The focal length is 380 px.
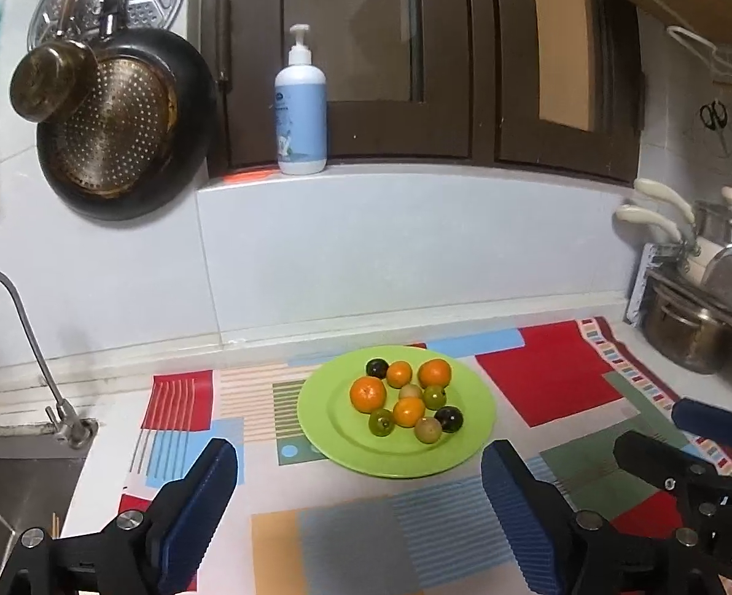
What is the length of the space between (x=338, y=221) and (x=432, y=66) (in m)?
0.266

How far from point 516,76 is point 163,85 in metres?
0.478

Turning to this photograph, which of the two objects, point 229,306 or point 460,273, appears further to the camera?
point 460,273

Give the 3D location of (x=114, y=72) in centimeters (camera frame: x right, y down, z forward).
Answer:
(-24.9, -23.9, 26.9)

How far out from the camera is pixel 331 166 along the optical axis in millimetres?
468

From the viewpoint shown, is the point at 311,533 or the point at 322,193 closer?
the point at 311,533

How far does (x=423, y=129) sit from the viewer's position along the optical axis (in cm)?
48.8

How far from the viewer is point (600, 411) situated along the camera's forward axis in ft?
1.307

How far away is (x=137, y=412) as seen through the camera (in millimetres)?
405

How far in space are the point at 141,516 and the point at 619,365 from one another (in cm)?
62.1

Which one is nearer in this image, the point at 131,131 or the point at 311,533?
the point at 311,533

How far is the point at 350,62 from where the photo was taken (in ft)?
1.459

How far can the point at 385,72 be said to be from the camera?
461 millimetres

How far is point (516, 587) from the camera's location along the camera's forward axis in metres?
0.212

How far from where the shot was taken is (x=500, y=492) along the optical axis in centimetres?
9.4

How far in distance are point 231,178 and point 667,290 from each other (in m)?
0.687

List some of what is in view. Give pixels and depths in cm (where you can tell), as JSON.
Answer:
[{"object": "pump bottle", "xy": [299, 105], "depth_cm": 38.2}, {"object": "colourful mat", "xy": [351, 591], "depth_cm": 22.0}, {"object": "green plate", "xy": [339, 447], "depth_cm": 34.5}, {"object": "tap", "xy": [29, 331]}]

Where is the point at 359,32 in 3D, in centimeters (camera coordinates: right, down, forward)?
(-0.7, -36.8, 42.8)
